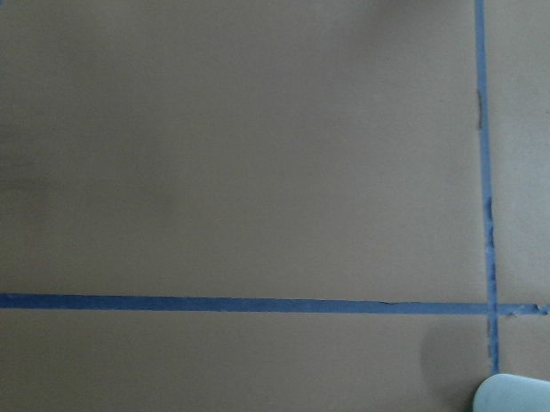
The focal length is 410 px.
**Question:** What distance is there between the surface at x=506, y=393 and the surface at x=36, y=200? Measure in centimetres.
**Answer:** 37.5 cm

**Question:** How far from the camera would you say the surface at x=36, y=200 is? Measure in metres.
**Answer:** 0.285 m

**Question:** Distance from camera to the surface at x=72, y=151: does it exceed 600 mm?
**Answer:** no

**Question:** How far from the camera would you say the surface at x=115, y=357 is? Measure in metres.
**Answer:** 0.286 m

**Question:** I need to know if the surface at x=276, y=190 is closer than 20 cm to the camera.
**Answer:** no

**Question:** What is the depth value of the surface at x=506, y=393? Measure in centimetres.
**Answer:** 31.7 cm

